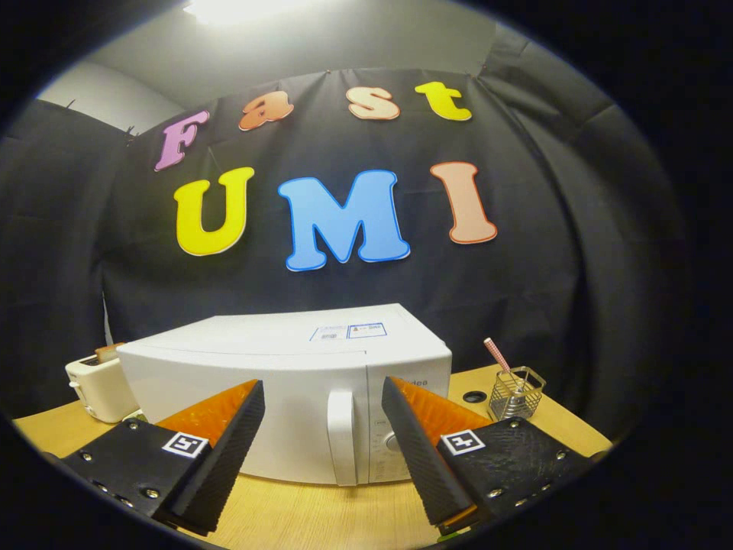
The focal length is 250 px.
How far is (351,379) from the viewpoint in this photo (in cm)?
19.4

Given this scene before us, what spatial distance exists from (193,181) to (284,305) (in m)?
0.602

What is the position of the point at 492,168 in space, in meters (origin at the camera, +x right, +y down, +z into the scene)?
(0.411, -0.380, 0.648)

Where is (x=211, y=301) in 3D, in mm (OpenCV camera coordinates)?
(-456, 88, 638)

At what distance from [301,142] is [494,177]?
23.84 inches

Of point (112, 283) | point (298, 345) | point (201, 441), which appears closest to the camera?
point (201, 441)

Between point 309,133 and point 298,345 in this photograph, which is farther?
point 309,133

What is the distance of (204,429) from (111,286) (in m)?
1.080

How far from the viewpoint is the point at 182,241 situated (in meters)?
0.644

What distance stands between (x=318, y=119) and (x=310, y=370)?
845 millimetres

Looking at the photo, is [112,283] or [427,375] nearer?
[427,375]

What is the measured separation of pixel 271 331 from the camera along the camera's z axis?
320 mm

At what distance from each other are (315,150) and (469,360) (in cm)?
82.9

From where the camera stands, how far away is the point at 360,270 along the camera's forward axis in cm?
64.1

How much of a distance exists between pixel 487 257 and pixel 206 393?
69.2 centimetres

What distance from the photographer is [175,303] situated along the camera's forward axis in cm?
63.2

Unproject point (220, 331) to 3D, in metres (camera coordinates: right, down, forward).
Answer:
(-0.221, 0.098, 0.326)

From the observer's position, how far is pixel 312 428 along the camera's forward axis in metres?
0.195

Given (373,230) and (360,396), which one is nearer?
(360,396)

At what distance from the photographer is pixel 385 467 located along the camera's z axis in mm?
199

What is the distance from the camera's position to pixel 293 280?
0.644 m

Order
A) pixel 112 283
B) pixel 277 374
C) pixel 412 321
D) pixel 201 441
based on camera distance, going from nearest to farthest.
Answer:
pixel 201 441
pixel 277 374
pixel 412 321
pixel 112 283

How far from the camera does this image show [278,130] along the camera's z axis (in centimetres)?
67.0
